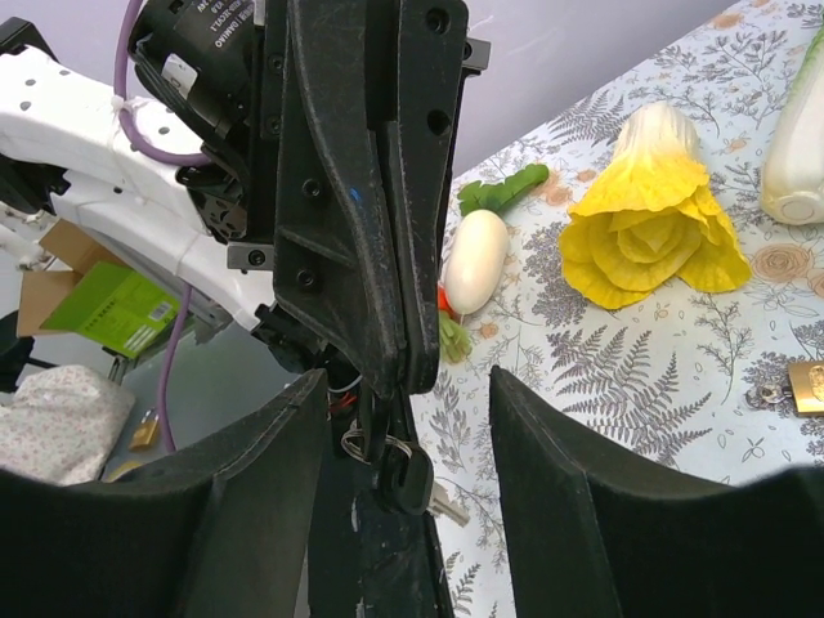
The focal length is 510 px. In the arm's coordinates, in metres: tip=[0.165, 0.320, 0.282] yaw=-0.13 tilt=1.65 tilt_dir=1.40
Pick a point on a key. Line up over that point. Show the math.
Key: pixel (412, 478)
Where the gripper would land: (407, 379)
Gap right in the picture ≈ -0.008 m
Gap up in the picture ≈ -0.021 m
Picture right, in the arm's axes = (cos(yaw), sin(yaw)) = (cos(-0.13), sin(-0.13)) = (0.992, -0.130)
Picture up, in the arm's axes = (-sin(yaw), cos(yaw)) = (0.130, 0.992)
Move = gap right × picture right + gap up × picture up = -0.008 × (0.992, -0.130) + (-0.021) × (0.130, 0.992) = (-0.011, -0.020) m
Target = tip + move = (0.165, 0.320) + (-0.011, -0.020) = (0.154, 0.300) m
Distance to move = √((-0.011)² + (-0.020)²) = 0.023 m
Lined up before moving (within 0.02 m)? 0.023 ≥ 0.02, so no
